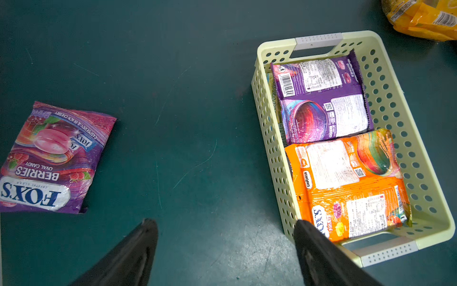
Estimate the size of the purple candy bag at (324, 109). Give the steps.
Real span ≈ 12.0 cm
Opposite edges: (314, 60), (330, 139)
Span in the image = √((330 - 314)² + (139 - 60)²) = 81 px
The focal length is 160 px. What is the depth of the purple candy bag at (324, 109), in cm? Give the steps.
Depth = focal length × real span / span in the image = 160 × 12.0 / 81 = 23.7 cm
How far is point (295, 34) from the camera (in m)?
0.343
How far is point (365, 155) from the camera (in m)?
0.237
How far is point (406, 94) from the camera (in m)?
0.337
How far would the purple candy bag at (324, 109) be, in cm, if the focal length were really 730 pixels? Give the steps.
Depth = focal length × real span / span in the image = 730 × 12.0 / 81 = 108.1 cm
